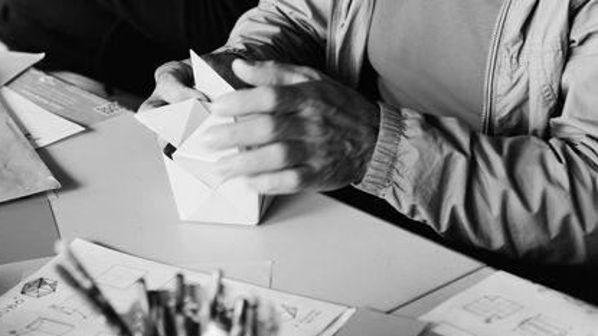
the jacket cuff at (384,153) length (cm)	9
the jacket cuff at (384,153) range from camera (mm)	1454
